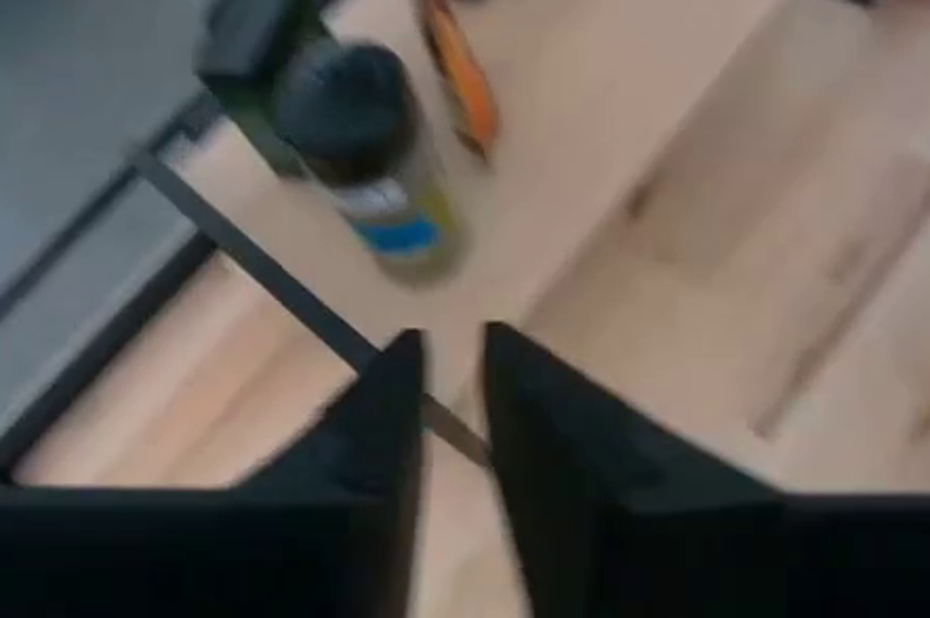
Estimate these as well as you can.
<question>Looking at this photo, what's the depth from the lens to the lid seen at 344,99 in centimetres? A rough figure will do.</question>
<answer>21</answer>
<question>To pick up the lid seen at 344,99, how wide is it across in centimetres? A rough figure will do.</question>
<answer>4</answer>
